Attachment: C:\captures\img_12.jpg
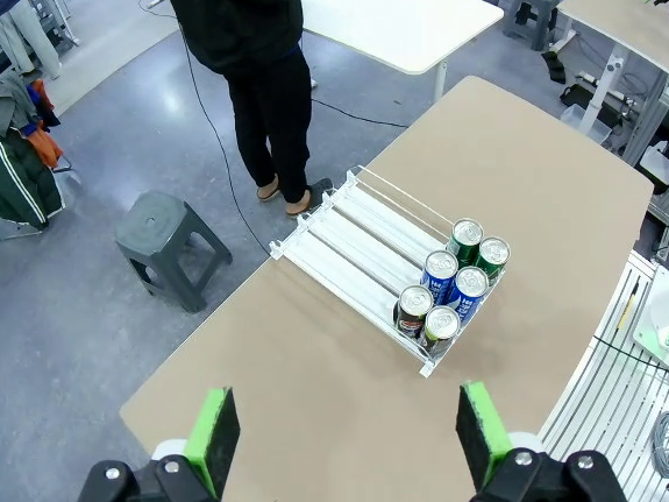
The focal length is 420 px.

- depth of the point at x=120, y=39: 3.1 m
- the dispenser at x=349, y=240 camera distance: 0.8 m
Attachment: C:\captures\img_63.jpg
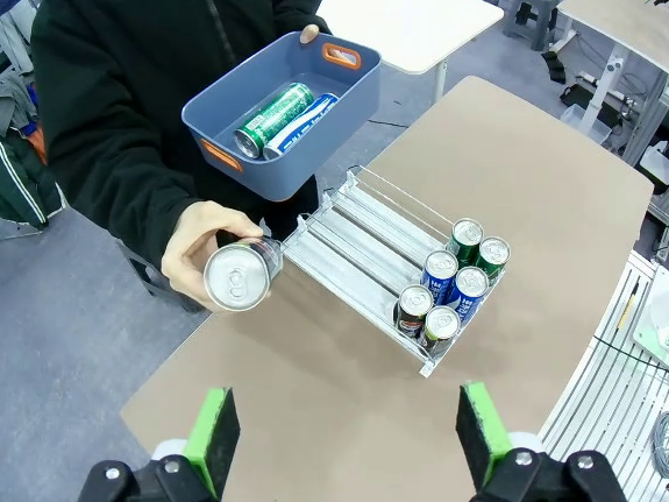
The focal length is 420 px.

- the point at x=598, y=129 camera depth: 2.1 m
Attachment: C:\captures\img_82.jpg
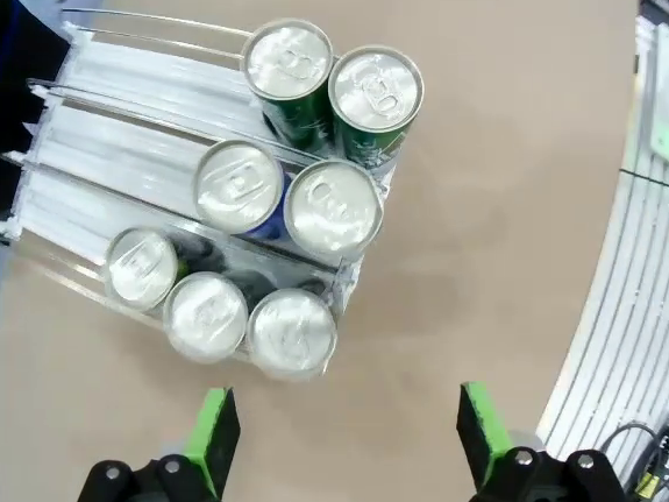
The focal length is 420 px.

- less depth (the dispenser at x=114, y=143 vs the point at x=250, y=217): The point at x=250, y=217
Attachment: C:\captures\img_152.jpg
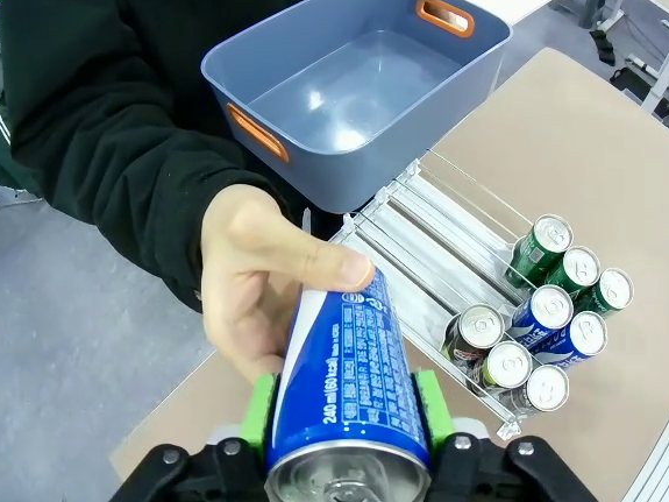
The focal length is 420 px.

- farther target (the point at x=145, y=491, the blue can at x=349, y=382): The blue can at x=349, y=382
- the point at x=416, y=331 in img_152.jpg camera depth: 0.6 m
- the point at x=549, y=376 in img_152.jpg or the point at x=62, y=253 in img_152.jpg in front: The point at x=549, y=376 in img_152.jpg
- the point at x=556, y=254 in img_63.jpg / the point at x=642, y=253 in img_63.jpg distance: 1.5 m
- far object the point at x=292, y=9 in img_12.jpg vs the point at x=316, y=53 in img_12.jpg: The point at x=316, y=53 in img_12.jpg
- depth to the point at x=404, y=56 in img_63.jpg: 1.1 m
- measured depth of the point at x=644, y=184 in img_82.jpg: 0.5 m
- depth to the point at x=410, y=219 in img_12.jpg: 0.8 m
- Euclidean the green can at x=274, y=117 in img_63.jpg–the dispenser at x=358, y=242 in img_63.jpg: 0.3 m
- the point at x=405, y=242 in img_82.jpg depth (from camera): 0.4 m
